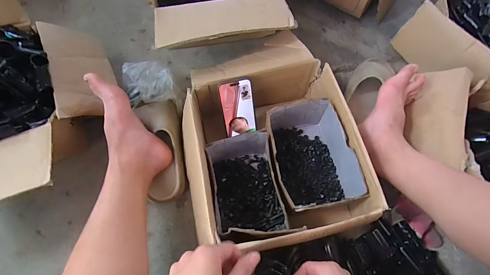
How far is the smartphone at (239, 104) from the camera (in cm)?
57.4
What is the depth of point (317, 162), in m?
0.504
